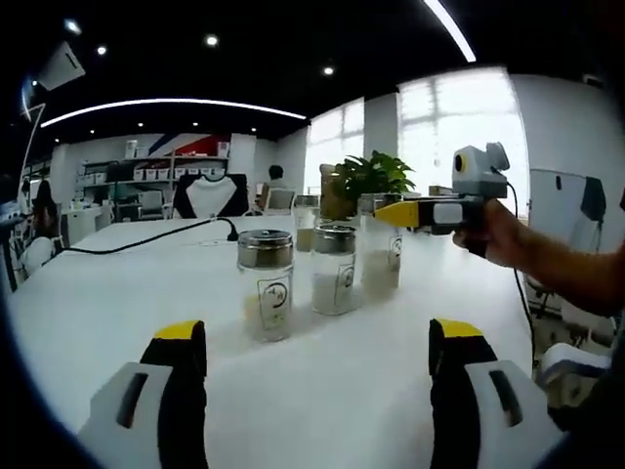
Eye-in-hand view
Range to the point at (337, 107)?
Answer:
341.9 centimeters.
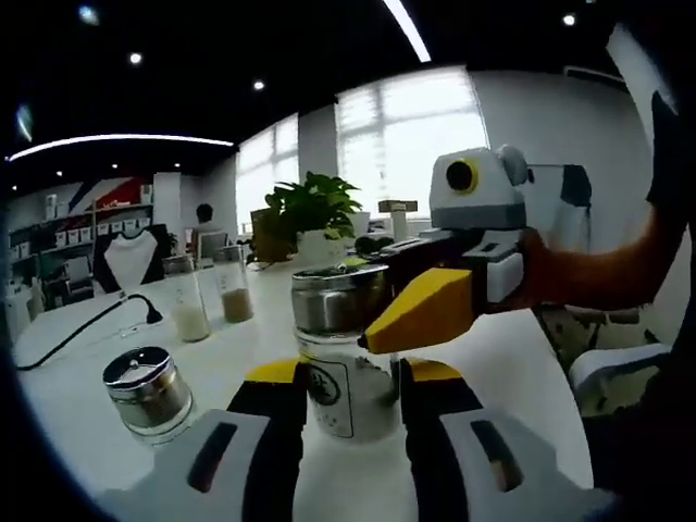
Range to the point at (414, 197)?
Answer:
225.4 centimeters.
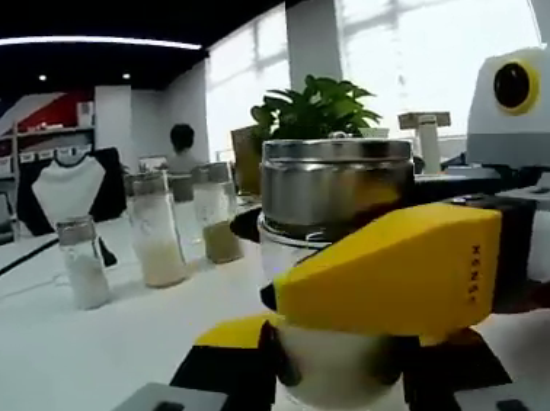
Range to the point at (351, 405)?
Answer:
8.2 centimeters.
